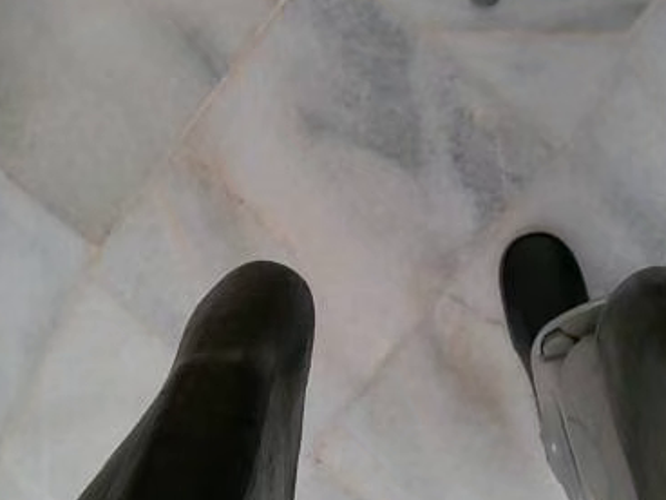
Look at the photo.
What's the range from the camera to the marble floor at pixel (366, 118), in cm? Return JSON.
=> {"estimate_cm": 64.6}
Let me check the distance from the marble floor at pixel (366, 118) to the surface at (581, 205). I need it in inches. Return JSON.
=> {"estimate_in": 7.9}
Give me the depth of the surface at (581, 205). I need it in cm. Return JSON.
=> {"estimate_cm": 61.2}
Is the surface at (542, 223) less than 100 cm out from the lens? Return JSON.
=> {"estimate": true}
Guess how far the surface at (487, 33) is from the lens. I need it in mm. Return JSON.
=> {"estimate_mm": 621}
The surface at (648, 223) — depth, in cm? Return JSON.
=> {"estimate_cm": 60.2}
